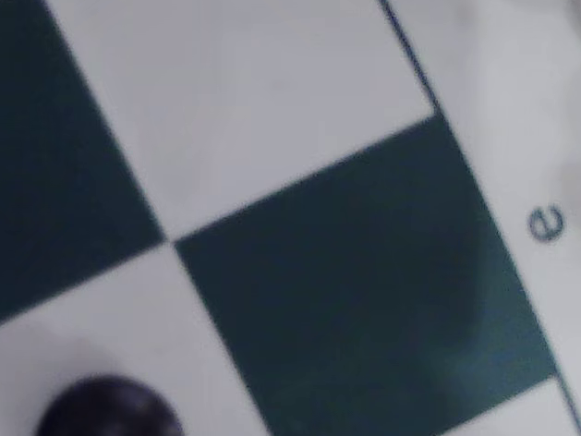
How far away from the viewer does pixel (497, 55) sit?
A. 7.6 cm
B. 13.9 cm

B. 13.9 cm

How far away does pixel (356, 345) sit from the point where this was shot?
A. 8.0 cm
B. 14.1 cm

B. 14.1 cm

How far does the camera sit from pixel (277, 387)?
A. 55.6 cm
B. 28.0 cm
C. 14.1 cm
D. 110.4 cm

C. 14.1 cm

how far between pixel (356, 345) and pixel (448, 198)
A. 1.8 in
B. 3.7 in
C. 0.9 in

C. 0.9 in

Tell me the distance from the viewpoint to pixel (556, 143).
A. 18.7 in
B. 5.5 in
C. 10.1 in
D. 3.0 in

B. 5.5 in

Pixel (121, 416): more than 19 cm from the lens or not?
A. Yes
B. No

B. No

